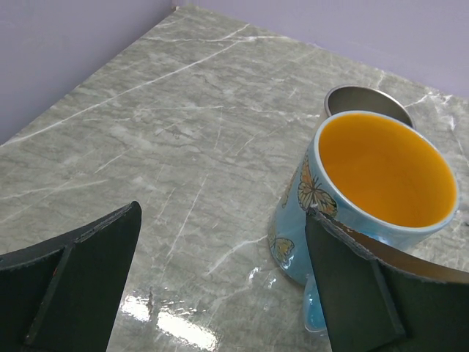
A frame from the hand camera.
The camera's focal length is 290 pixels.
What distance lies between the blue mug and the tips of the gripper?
Something like 5.1 inches.

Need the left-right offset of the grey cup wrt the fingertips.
Roughly 4.9 inches right.

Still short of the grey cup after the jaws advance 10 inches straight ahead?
no

